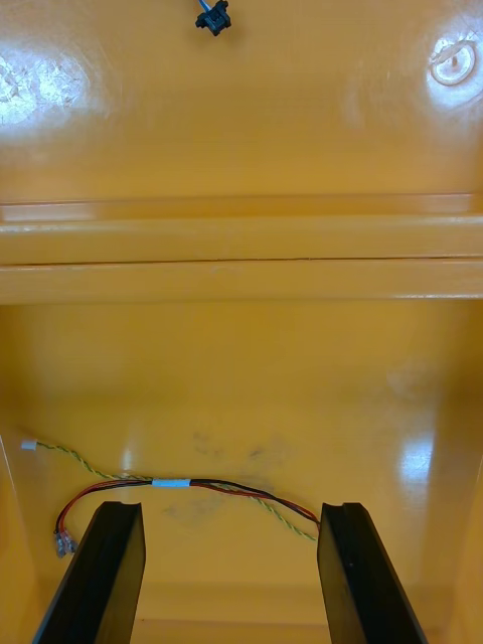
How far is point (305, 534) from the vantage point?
10.33 inches

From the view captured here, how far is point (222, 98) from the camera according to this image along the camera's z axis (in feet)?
0.589

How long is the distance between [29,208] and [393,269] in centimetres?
17.4

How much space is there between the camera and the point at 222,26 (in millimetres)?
163

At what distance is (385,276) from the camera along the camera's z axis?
139 millimetres

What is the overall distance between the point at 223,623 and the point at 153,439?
0.168 m

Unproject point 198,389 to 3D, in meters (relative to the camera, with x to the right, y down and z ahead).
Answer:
(-0.020, 0.039, 0.230)

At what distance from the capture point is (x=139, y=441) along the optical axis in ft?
0.798

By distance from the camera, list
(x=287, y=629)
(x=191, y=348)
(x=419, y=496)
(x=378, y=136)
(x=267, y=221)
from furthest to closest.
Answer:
1. (x=287, y=629)
2. (x=419, y=496)
3. (x=191, y=348)
4. (x=378, y=136)
5. (x=267, y=221)

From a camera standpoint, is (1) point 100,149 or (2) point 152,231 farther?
(1) point 100,149

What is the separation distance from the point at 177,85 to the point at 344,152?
0.271 ft

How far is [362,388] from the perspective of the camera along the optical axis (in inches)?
8.89

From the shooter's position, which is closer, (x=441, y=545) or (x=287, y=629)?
(x=441, y=545)

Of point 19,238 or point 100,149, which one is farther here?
point 100,149

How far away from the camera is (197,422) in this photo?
23.7cm

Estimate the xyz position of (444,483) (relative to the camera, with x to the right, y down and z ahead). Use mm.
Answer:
(132, 101, 246)

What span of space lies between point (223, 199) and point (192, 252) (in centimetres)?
6.4

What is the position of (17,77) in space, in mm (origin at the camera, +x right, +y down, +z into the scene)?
(-99, -112, 180)

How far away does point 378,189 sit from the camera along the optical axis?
0.189 metres

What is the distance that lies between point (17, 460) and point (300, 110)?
26.2 centimetres

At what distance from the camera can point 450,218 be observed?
0.132 meters

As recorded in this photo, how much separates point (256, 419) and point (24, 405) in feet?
0.460

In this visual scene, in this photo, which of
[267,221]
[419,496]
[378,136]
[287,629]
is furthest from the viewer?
[287,629]
